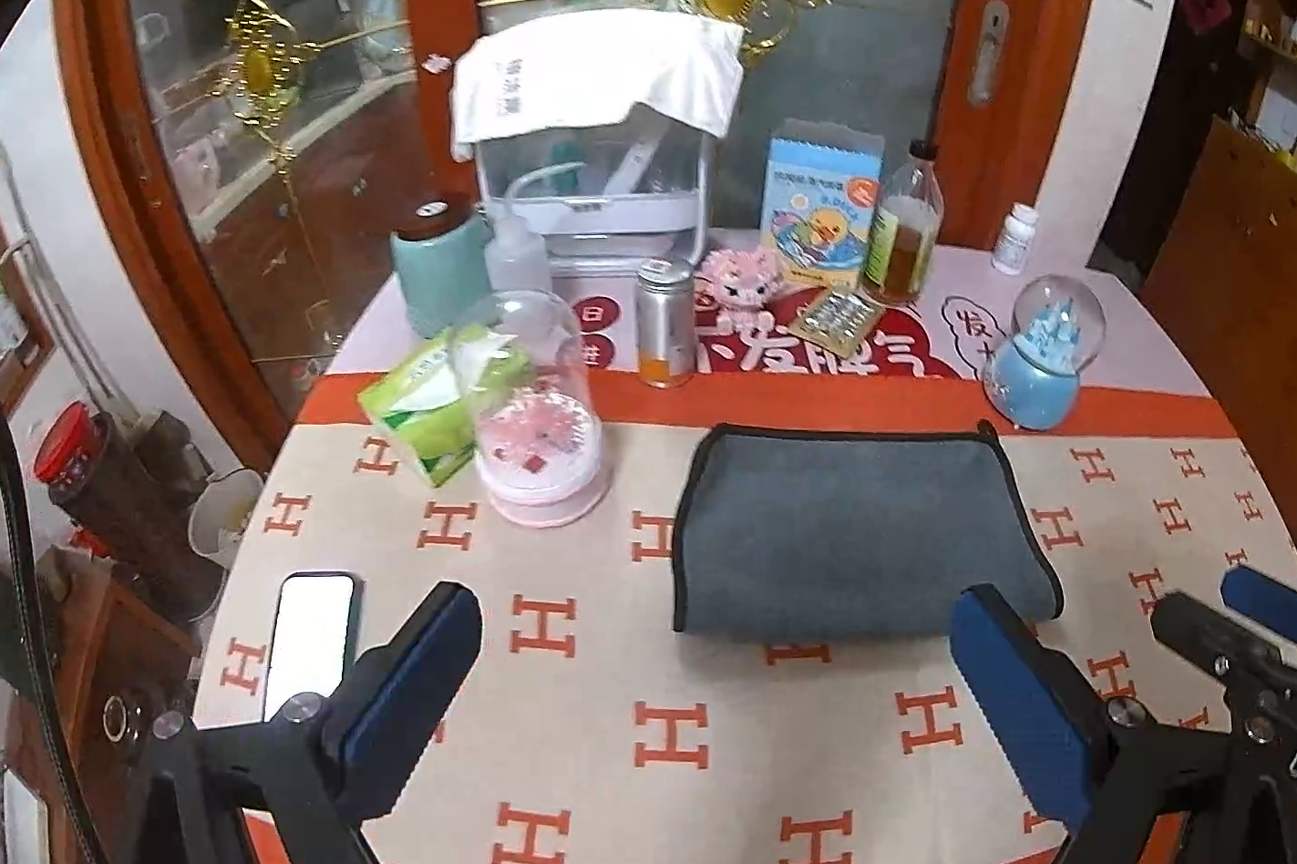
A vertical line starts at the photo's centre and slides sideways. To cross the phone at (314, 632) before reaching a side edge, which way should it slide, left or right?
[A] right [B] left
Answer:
B
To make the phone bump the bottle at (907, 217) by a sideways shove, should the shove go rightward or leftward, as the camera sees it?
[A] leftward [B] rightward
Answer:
B
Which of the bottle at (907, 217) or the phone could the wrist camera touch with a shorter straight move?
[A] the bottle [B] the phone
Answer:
B
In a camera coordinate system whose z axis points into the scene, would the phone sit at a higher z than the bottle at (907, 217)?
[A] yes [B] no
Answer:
B
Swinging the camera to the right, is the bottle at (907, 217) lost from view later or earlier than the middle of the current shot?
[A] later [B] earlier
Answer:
A
